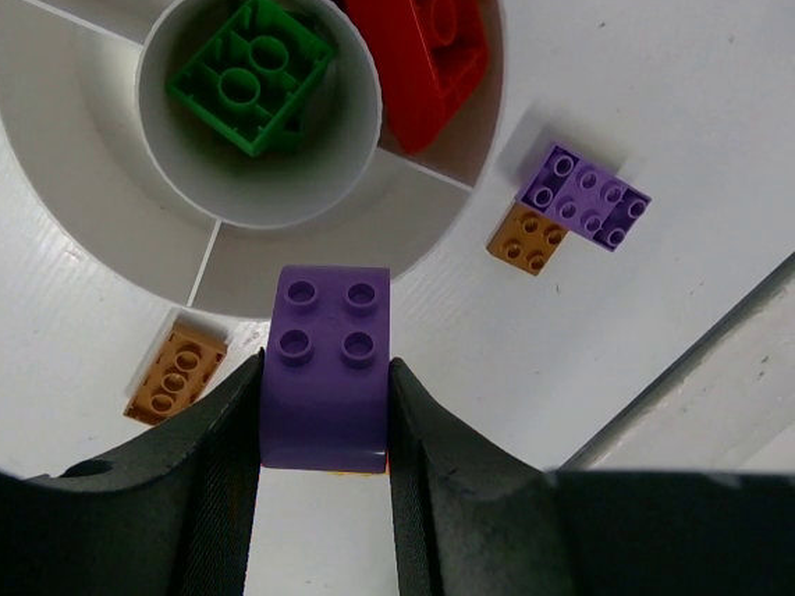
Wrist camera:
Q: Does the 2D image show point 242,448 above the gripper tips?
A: No.
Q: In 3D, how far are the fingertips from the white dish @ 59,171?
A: Roughly 10.5 centimetres.
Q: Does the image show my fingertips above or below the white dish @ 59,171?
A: Below.
